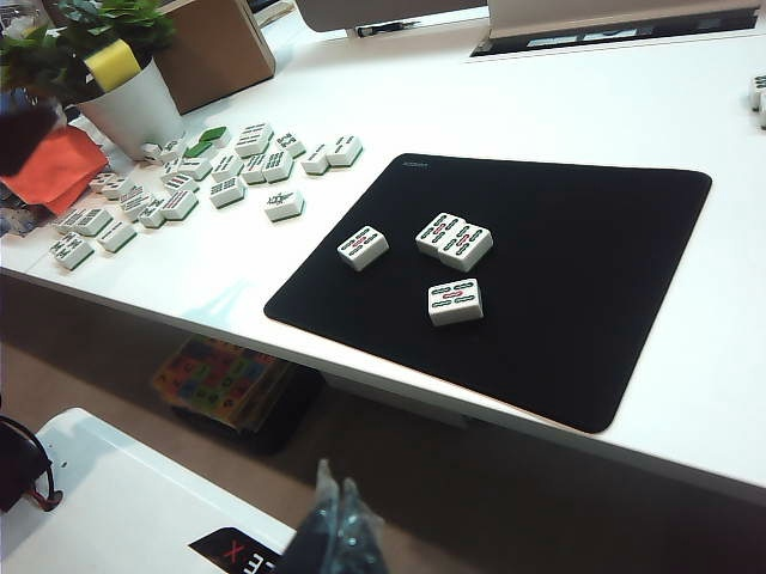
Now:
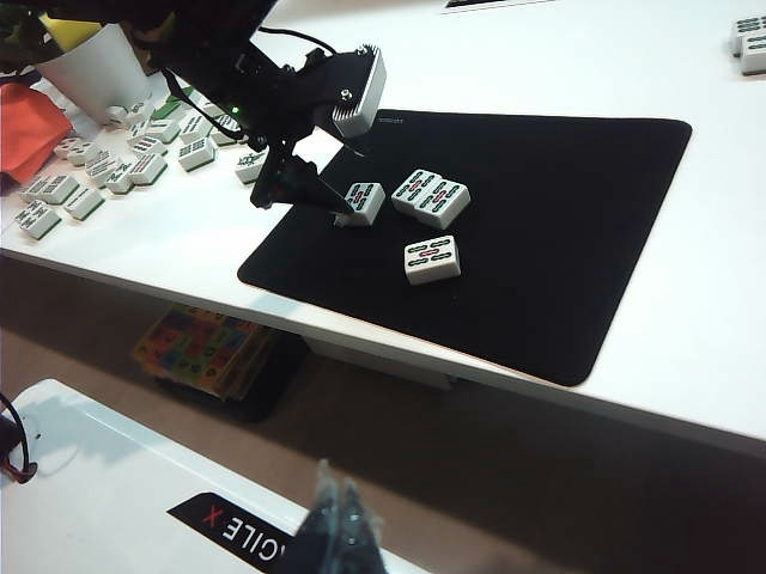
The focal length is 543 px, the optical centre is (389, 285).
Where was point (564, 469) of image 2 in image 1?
[582, 515]
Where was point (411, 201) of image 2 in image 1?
[434, 243]
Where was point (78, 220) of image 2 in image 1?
[110, 252]
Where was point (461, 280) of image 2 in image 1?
[484, 323]
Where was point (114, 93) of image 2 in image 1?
[149, 132]
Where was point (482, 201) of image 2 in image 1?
[503, 245]
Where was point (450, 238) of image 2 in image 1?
[473, 281]
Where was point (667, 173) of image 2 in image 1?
[687, 224]
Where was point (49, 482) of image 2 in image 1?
[73, 510]
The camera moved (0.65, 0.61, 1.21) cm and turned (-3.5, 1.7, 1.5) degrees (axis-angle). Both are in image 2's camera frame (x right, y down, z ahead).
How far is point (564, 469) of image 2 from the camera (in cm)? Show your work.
Same point in image 1: (582, 515)
Lens distortion: small
With the camera's turn undone = (582, 515) rotated by (3.5, -1.7, -1.5) degrees = (565, 470)
Shift in x = 565 − 564 = 1 px, too small to triangulate
Depth by eye ≈ 107.6 cm
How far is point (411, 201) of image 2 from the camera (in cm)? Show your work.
Same point in image 1: (434, 243)
Lens distortion: small
With the camera's turn undone = (434, 243) rotated by (3.5, -1.7, -1.5) degrees = (417, 209)
Shift in y = 209 − 201 = 8 px, too small to triangulate
Depth by eye ≈ 51.3 cm
